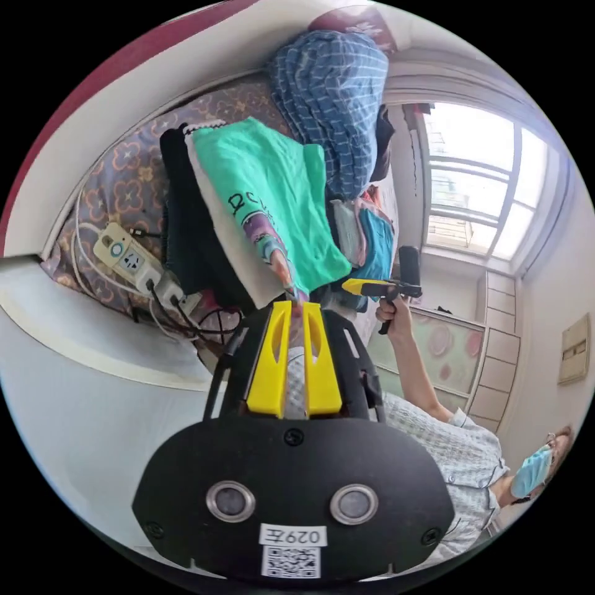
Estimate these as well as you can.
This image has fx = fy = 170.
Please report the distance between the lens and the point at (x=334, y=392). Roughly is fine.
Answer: About 7 centimetres
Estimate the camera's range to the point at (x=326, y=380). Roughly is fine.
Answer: About 7 centimetres
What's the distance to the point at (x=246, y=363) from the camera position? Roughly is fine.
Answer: About 8 centimetres
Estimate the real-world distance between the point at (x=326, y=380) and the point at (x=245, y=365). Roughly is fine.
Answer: About 4 centimetres
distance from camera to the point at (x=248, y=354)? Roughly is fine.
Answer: About 8 centimetres
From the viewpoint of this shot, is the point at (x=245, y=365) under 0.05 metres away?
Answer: Nope
